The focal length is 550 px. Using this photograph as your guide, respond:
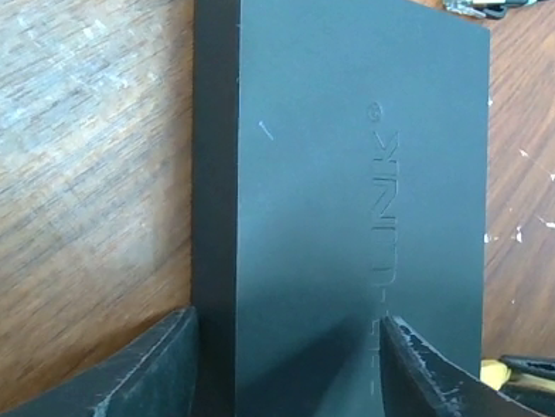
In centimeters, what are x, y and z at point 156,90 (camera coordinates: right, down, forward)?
(-3.2, -3.1, 15.0)

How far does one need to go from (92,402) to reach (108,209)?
0.211 ft

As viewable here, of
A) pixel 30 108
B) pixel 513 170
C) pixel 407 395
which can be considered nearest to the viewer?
pixel 407 395

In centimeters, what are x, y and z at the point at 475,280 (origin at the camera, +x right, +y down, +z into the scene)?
(6.5, 2.3, 17.6)

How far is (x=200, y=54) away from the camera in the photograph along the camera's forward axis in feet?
0.49

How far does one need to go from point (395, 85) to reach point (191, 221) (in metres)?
0.07

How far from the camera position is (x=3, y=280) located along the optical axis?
0.426 ft

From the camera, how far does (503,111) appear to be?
0.23 metres

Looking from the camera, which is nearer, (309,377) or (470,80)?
(309,377)

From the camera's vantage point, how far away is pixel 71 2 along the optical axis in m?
0.14

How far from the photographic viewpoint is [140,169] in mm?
148

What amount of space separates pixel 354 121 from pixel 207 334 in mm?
68

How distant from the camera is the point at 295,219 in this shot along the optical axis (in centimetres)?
14.0

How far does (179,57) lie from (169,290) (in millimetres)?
63

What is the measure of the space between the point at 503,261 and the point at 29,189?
7.50 inches

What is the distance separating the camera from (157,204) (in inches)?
5.90

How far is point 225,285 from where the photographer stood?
136 millimetres

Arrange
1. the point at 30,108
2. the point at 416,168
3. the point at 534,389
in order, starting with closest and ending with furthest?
1. the point at 30,108
2. the point at 416,168
3. the point at 534,389

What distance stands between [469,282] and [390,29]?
0.271 feet

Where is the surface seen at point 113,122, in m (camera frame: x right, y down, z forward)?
(-0.041, -0.021, 0.144)

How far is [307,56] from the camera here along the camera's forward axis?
14.3 cm

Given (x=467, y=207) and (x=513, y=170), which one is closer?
(x=467, y=207)
